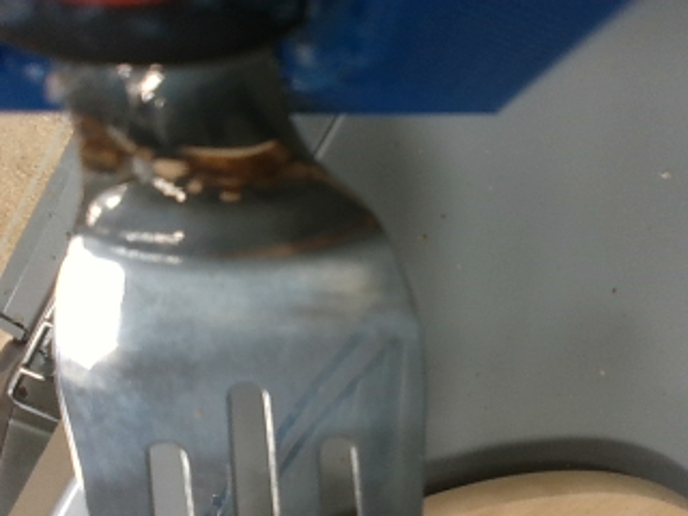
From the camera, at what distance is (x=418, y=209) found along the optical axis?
13.3 cm

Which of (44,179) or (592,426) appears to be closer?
(592,426)

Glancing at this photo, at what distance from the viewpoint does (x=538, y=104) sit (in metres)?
0.130

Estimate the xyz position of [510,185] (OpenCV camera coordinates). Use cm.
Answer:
(3.2, -1.4, 13.4)

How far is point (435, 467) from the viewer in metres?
0.152

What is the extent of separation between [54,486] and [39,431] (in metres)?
0.122

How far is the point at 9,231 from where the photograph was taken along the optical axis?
360mm

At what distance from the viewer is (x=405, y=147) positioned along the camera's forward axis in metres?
0.129

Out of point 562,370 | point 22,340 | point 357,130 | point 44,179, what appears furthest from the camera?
point 44,179

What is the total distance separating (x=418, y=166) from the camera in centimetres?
13.0

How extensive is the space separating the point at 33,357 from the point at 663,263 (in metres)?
0.216

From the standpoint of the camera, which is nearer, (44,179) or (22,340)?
(22,340)

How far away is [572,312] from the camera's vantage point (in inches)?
5.75

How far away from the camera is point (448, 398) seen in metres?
0.147

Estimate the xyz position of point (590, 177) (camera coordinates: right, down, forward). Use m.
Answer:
(0.049, -0.016, 0.137)

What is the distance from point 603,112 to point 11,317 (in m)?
0.273

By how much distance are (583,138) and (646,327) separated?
48 mm

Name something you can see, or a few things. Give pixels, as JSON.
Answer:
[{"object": "spatula", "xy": [226, 323]}]
